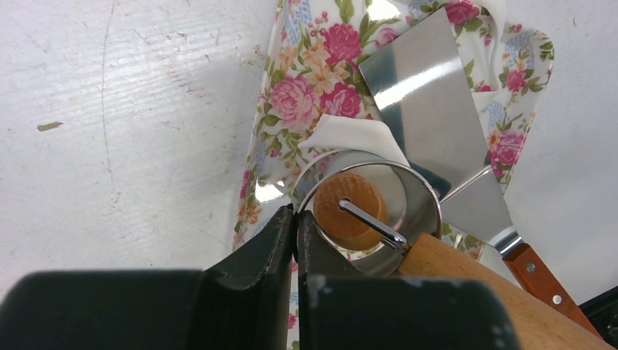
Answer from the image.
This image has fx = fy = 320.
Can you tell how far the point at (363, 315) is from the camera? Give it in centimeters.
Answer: 3.0 cm
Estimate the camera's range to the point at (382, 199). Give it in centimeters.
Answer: 15.2 cm
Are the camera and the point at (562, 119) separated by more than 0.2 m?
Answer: yes
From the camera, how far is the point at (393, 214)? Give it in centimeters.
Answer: 16.3 cm
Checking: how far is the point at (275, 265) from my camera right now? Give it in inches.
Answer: 3.2 in
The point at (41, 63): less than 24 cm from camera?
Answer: yes
